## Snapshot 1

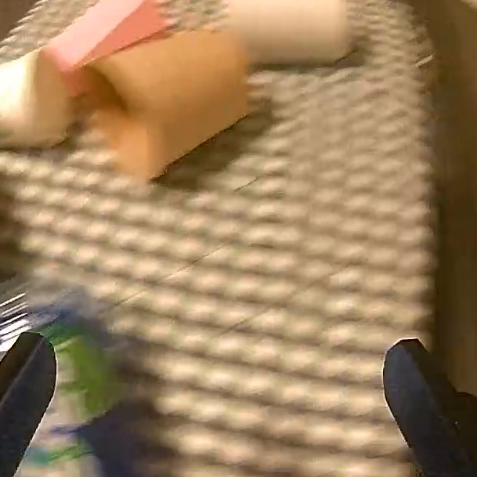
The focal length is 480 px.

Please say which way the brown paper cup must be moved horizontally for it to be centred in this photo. Right.
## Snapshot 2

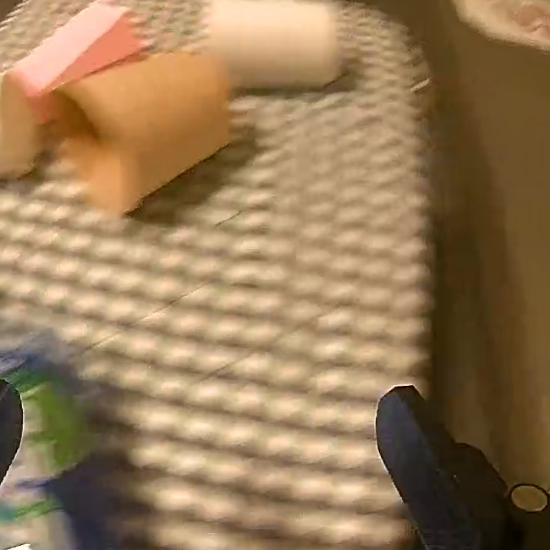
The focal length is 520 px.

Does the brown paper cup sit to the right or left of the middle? Left.
